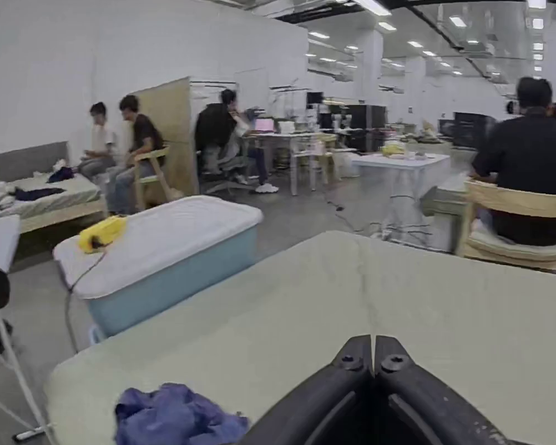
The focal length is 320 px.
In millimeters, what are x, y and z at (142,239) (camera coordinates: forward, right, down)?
(881, -395, 52)

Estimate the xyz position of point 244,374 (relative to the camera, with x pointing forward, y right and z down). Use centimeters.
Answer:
(58.7, -8.1, 29.5)

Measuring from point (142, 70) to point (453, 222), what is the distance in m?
4.599

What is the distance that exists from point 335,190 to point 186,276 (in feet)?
11.407

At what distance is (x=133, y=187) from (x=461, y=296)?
2969mm

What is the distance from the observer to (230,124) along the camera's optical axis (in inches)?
141.98

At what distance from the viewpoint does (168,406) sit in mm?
438

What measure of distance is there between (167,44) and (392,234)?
4.496 meters

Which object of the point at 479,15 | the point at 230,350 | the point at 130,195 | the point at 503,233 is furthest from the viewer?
the point at 479,15

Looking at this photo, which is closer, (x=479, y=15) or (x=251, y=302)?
(x=251, y=302)

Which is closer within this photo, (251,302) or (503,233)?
(251,302)

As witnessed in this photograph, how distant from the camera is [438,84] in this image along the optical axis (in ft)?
21.608

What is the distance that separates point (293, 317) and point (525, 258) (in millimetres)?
1039

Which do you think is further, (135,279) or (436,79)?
(436,79)

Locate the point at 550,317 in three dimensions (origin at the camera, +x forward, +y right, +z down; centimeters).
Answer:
(55.6, 65.8, 26.1)

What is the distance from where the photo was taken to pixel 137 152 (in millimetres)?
2904

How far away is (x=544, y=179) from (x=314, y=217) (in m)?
2.268

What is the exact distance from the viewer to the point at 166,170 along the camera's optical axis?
11.893 feet

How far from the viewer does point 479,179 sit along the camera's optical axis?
1.231 m

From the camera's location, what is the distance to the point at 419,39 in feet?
21.097

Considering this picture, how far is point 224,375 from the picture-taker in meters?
0.587

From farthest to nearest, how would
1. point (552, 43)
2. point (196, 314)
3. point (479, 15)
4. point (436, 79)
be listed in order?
point (436, 79) → point (479, 15) → point (552, 43) → point (196, 314)

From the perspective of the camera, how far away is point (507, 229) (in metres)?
1.088
